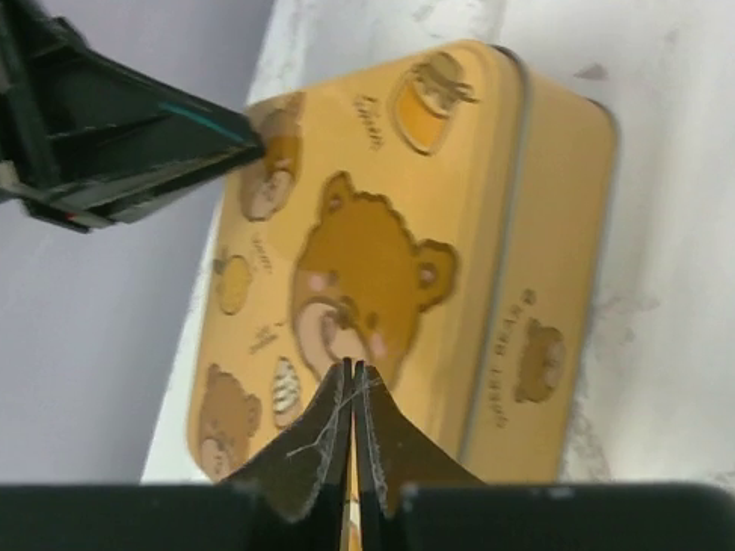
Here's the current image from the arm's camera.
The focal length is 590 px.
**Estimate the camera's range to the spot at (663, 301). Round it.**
Looks like 0.18 metres.

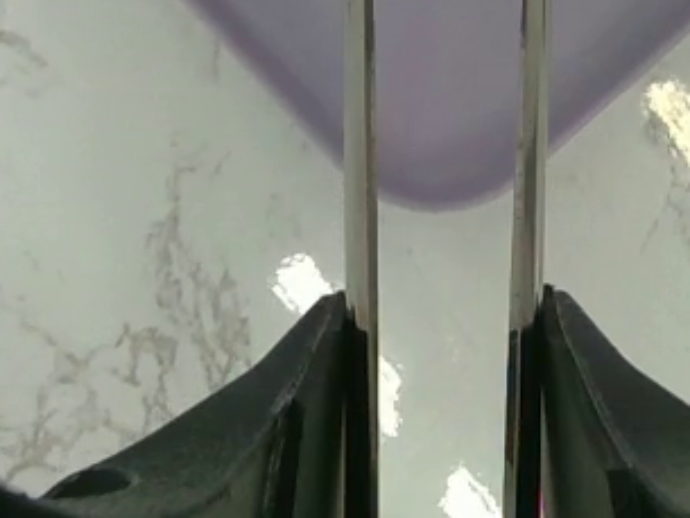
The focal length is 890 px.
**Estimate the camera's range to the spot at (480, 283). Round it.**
Looks like 0.26 metres.

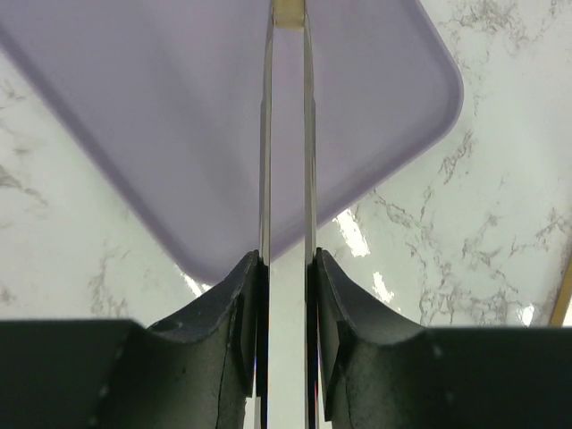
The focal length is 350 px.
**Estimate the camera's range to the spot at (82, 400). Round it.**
Looks like 0.03 metres.

